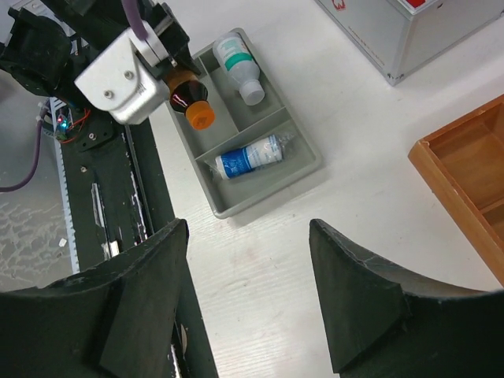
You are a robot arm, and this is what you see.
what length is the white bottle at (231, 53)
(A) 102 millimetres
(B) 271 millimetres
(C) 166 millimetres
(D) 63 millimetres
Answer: (A)
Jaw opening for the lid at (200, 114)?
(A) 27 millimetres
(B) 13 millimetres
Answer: (A)
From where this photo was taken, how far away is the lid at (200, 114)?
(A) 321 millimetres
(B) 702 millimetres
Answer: (A)
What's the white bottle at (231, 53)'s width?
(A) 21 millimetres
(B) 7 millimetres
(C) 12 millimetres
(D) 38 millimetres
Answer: (D)
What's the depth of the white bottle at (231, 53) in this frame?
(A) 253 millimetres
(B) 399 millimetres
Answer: (B)
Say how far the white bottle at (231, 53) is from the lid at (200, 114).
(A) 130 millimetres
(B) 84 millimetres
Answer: (A)
